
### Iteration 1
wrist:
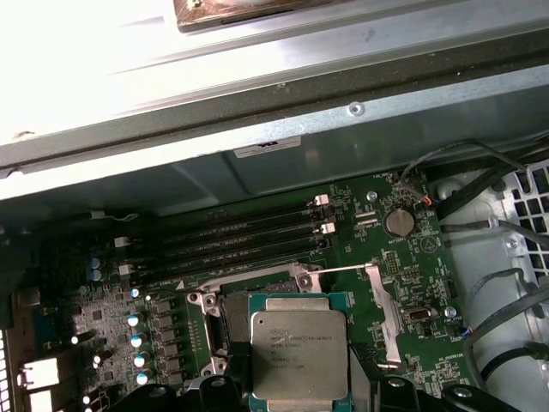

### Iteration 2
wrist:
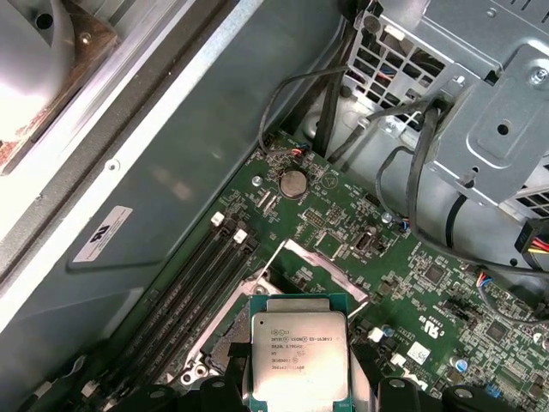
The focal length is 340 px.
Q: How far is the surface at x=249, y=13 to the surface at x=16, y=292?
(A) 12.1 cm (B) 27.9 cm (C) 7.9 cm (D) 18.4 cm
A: A
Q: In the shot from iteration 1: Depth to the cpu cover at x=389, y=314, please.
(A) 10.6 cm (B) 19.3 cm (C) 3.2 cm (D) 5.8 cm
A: B
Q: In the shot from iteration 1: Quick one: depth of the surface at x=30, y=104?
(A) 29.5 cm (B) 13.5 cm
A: A
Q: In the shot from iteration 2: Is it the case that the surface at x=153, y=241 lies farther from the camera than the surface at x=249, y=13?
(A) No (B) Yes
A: B
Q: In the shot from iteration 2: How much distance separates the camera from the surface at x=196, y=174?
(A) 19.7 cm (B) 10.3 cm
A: A
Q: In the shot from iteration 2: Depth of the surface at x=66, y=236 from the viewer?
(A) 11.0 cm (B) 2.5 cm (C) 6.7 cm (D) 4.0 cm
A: A
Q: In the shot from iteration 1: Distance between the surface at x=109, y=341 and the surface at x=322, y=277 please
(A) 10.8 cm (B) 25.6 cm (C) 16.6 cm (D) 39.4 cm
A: C
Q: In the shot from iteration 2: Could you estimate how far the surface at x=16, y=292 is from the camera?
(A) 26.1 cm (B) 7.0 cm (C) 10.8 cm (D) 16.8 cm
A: C
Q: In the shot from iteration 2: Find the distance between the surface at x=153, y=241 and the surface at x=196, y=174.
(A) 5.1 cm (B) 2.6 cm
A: A
